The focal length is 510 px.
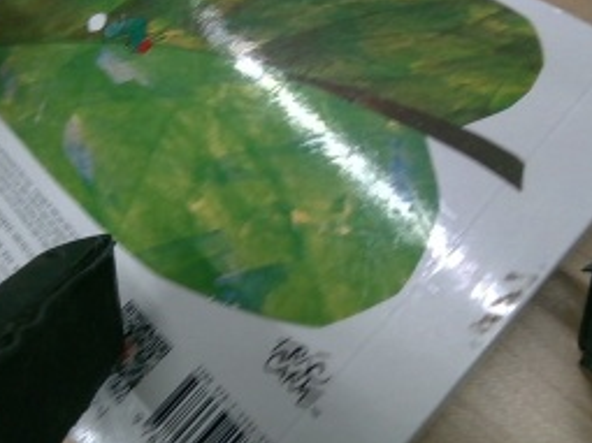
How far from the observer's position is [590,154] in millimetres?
83

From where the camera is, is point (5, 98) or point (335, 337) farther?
point (5, 98)

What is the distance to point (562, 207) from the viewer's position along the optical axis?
8.0 centimetres

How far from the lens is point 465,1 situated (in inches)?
3.90

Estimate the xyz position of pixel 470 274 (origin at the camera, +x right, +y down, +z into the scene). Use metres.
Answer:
(0.027, 0.008, 0.078)

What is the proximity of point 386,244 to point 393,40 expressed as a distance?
42 mm

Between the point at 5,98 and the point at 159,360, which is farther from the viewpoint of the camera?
the point at 5,98

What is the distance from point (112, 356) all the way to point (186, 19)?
0.071m

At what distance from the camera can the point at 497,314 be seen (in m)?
0.076

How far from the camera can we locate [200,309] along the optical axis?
8.6 cm

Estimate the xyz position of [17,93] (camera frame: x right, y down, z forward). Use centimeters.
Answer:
(-6.4, -2.9, 11.6)

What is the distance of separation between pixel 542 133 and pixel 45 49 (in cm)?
10.8

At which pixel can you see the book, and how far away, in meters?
(282,154), 0.092 meters

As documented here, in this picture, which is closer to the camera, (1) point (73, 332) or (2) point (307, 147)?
(1) point (73, 332)

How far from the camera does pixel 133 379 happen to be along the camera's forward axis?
8.5 centimetres

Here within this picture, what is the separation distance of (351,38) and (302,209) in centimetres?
3.7

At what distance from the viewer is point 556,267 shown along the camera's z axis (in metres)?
0.078

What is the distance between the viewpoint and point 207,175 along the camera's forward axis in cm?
9.4
